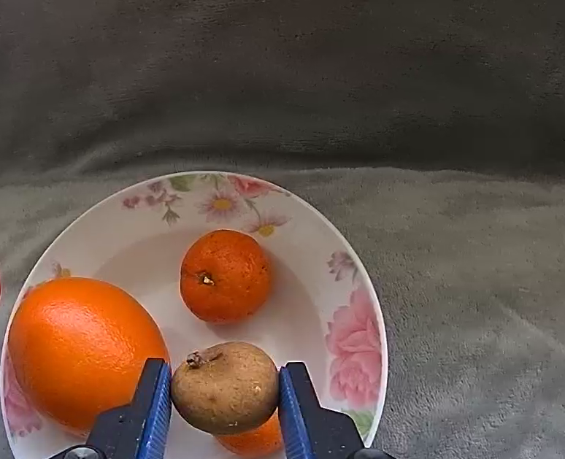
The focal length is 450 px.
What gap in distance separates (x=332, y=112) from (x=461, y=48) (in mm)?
76

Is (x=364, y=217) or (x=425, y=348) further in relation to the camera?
(x=364, y=217)

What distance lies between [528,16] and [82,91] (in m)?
0.24

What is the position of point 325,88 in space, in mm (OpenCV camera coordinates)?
(23, -71, 219)

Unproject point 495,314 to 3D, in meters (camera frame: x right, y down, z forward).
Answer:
(0.101, 0.037, 0.192)

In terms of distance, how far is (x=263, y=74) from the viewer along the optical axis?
0.22 metres

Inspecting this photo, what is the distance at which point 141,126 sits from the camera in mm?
260

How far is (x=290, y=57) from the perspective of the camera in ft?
0.67

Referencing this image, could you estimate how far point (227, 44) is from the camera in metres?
0.20

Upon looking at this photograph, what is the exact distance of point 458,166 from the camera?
23.8 cm

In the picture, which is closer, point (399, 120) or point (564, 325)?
point (564, 325)

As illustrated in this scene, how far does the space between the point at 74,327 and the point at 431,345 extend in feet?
0.50

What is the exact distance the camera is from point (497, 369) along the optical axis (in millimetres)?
181

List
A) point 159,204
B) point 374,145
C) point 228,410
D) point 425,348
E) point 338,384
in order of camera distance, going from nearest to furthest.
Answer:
1. point 228,410
2. point 338,384
3. point 425,348
4. point 159,204
5. point 374,145

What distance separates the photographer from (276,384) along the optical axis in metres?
0.11

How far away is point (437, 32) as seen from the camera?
0.591ft

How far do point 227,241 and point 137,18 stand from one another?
0.12 metres

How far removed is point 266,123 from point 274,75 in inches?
1.30

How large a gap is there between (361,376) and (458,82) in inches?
5.65

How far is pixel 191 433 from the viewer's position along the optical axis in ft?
0.61

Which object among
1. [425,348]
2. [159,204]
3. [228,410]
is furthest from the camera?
[159,204]

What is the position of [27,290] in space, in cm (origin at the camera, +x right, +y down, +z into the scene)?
(-13.0, 3.0, 20.2)
